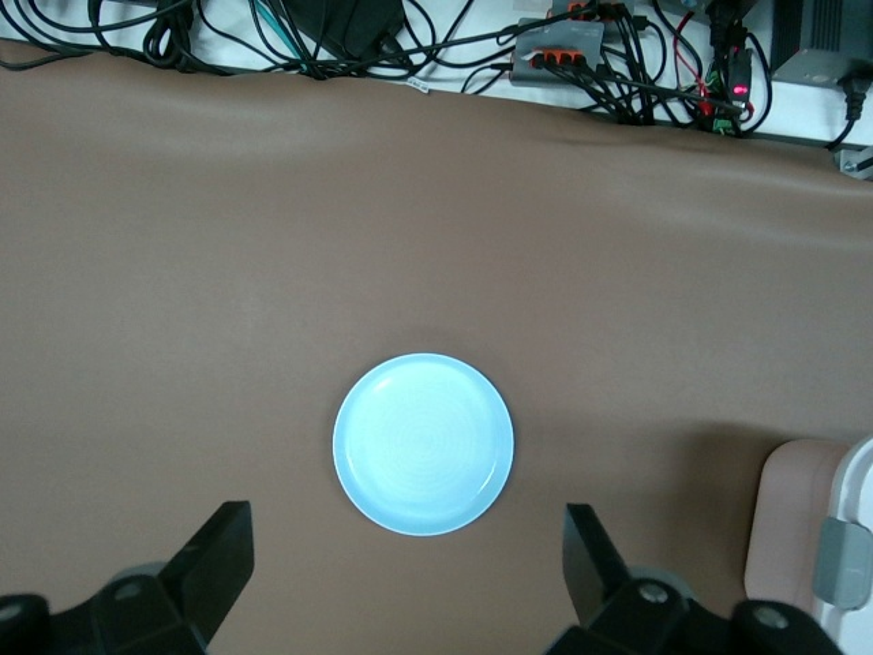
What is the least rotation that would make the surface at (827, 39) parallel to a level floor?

1 deg

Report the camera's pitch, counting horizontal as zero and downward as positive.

84 deg

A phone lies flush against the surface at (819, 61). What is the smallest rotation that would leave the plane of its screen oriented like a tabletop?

88 deg

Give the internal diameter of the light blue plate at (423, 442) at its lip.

0.17 m

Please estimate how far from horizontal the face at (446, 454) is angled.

1 deg

